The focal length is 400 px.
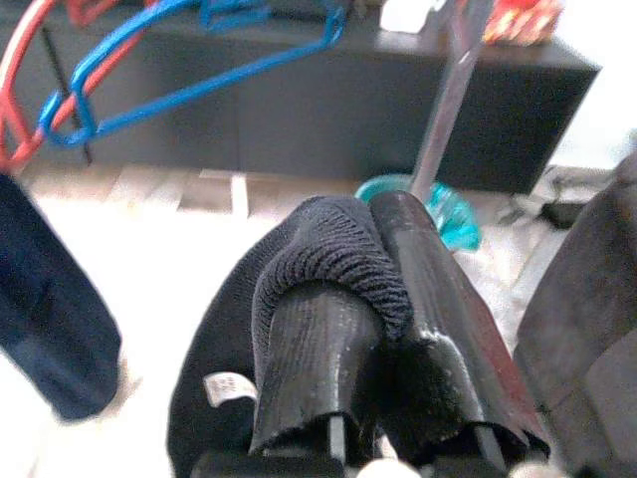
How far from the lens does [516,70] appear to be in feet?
2.771

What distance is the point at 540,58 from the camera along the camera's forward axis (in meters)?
0.877

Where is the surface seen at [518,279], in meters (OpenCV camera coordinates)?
(0.563, 0.124, 1.151)

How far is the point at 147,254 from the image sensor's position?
1.085m

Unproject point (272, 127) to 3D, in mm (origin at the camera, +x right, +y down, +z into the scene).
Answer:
(-109, -244, 919)

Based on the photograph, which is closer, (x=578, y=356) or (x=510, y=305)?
(x=578, y=356)

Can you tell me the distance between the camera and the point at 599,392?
0.599 m

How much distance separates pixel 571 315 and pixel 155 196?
1.138 m

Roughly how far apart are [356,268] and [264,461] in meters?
0.036

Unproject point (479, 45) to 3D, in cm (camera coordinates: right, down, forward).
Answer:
(14.4, -17.3, 36.7)

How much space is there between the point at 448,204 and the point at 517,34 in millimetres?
420

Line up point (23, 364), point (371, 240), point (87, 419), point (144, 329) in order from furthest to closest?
point (144, 329) > point (87, 419) > point (23, 364) > point (371, 240)

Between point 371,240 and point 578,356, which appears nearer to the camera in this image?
point 371,240

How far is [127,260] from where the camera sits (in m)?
1.067

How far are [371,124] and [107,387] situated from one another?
2.502ft

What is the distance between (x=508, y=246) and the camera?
1251mm

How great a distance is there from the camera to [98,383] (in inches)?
28.79

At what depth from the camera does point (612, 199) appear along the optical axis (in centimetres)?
62.1

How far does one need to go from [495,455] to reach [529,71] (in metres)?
0.957

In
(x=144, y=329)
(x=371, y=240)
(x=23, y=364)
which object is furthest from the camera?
(x=144, y=329)

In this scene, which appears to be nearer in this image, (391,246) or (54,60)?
(391,246)

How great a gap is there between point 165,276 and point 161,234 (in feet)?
0.527

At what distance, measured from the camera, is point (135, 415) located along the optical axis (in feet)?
2.578
